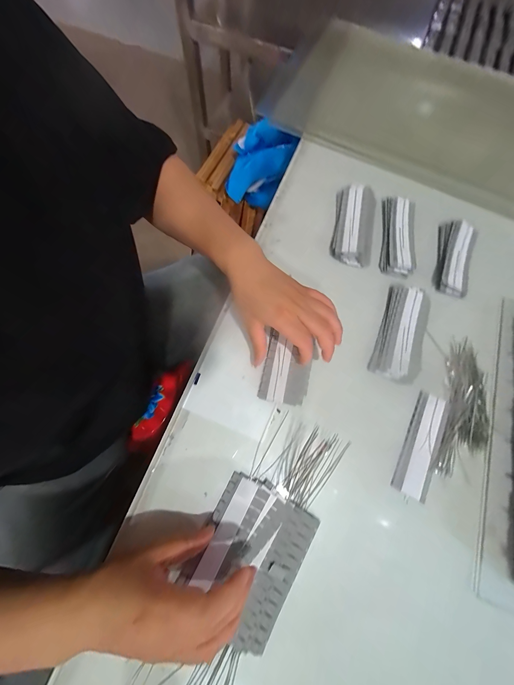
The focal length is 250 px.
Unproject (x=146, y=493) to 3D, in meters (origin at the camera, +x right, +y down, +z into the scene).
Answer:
(-0.124, 0.169, 0.284)

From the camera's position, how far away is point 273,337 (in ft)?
1.103

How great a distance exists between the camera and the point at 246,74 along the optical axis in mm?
1079

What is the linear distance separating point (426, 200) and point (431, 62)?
335 millimetres

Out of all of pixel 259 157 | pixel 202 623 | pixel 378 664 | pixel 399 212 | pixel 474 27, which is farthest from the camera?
pixel 474 27

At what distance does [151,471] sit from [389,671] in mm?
319

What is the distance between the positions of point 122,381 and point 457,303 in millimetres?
506

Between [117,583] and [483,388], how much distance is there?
44.4 cm

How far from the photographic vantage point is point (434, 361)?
342mm

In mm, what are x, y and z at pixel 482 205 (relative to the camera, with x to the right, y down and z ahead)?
(381, -232, 430)

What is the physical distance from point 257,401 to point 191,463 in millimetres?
105

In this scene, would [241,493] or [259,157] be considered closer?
[241,493]

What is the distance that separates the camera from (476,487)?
0.981 feet

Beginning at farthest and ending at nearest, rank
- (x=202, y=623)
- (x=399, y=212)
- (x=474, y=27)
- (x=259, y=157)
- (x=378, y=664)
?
(x=474, y=27) → (x=259, y=157) → (x=399, y=212) → (x=378, y=664) → (x=202, y=623)

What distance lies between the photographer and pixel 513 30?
735 millimetres

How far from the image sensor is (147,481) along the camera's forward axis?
0.288 meters

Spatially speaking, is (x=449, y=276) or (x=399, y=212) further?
(x=399, y=212)

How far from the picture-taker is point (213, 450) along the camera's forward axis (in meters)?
0.302

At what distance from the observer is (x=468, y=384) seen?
0.331 meters

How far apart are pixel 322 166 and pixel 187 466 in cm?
52.2

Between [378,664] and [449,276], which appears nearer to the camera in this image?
[378,664]

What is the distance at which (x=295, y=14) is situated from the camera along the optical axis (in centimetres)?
99.6

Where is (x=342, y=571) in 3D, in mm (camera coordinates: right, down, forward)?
(105, 280, 311)
